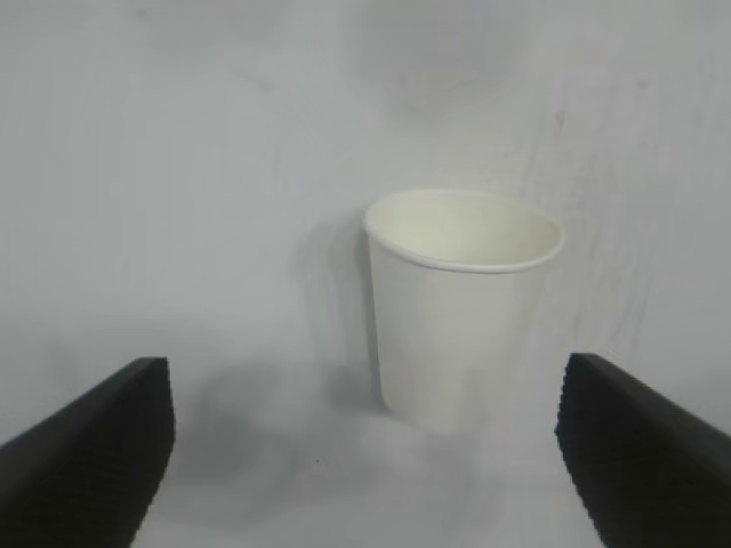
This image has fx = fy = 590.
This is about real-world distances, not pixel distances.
Operator: How far is the spot at (10,353) located from the spot at (117,380)? A rough figure will do. Answer in a sentence.
Robot: It comes to 239 millimetres.
Operator: How far away does the spot at (43,214) sit from the point where this was shot? A rough figure will do. Tell me briefly.
Robot: Roughly 266 millimetres.
Operator: How long would a straight line from the spot at (40,468) to the spot at (99,175) be? A rough figure will do. Tell me briefly.
Robot: Best guess: 200 millimetres.
Operator: From where this photo was taken, how far away is the spot at (117,380)? A rough figure will do. Answer in a sentence.
Robot: The spot at (117,380) sits about 106 millimetres away.
Operator: Estimate the distance that separates the spot at (501,88) and the spot at (43,214). A rough figure will do. Tell me briefly.
Robot: Roughly 206 millimetres in a straight line.
Operator: ok so the spot at (99,175) and the spot at (10,353), which one is further away from the camera in this shot
Tell me briefly.
Robot: Looks like the spot at (10,353).
